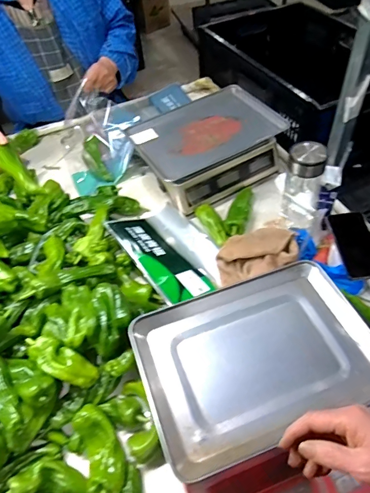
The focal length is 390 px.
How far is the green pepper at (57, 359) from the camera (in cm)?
60.3
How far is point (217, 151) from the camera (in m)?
0.883
